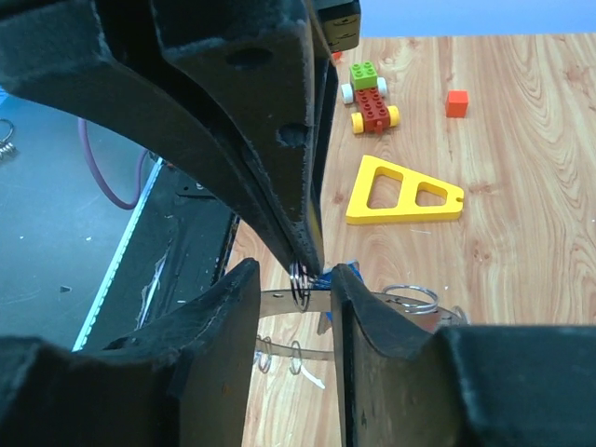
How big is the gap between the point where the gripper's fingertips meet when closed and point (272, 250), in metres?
0.014

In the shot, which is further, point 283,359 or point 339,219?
point 339,219

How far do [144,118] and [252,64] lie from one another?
28 millimetres

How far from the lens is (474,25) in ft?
2.170

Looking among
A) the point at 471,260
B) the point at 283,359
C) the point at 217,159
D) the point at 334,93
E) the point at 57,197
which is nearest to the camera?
the point at 217,159

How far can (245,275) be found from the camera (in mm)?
132

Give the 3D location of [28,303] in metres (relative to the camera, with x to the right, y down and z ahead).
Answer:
(-0.306, 0.090, 0.460)

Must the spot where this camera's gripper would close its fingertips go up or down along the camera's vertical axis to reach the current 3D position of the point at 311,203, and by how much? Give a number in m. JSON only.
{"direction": "up", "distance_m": 0.024}

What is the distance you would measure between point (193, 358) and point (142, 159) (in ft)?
1.762

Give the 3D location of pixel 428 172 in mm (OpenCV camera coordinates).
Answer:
(162, -63, 489)

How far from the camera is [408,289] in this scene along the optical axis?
0.409 meters

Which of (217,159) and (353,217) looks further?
(353,217)

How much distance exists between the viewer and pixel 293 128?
0.309 feet

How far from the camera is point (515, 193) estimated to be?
17.93 inches

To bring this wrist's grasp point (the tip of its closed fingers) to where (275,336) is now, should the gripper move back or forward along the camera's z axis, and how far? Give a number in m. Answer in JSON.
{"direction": "forward", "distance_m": 0.250}

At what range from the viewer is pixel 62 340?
0.427 m

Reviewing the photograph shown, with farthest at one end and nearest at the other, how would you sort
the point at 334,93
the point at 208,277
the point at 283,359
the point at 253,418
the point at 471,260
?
the point at 208,277
the point at 471,260
the point at 283,359
the point at 253,418
the point at 334,93

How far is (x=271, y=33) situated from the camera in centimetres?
6.0

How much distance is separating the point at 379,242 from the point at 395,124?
181mm

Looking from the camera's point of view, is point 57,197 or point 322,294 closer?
point 322,294

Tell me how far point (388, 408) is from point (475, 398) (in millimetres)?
25

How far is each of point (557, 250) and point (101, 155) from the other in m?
0.599

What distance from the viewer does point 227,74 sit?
0.069 m

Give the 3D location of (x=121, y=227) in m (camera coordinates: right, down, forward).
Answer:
(-0.219, 0.005, 0.503)

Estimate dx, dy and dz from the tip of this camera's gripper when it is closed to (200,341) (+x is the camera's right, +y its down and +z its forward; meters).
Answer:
(-0.018, 0.007, -0.069)

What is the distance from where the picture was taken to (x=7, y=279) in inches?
18.97

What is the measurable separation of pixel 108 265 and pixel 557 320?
18.94 inches
